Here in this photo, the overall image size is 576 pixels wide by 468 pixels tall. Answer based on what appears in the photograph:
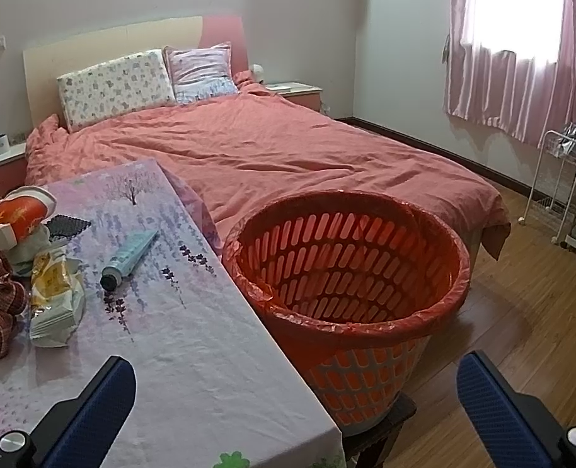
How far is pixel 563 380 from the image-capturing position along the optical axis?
1.016 m

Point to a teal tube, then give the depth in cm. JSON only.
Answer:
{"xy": [128, 256], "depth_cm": 37.0}

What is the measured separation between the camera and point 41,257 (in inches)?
13.76

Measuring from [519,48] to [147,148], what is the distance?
219.4cm

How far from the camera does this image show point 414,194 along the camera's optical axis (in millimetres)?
1105

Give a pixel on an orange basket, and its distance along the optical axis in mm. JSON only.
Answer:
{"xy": [348, 279], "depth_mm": 597}

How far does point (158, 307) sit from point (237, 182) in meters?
0.911

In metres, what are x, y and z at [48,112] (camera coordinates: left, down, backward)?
(1.448, -0.745, -1.952)

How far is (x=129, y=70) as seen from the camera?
2.042m

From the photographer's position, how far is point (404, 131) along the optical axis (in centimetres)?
300.6

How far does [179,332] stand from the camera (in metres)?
0.305

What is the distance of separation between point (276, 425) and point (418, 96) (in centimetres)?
299.3

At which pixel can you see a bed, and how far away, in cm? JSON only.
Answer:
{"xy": [268, 152], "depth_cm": 146.4}

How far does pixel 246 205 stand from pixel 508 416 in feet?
3.367

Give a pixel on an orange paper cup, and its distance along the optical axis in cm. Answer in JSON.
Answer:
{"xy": [17, 212], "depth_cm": 34.5}

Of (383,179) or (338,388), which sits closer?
(338,388)

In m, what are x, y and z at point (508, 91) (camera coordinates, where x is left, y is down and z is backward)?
(-1.379, -0.918, -2.060)

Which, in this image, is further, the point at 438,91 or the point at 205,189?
the point at 438,91

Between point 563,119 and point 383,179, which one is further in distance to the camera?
point 563,119

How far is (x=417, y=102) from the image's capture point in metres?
2.806

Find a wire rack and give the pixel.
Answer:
(559, 178)

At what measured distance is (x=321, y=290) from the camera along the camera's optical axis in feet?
1.991
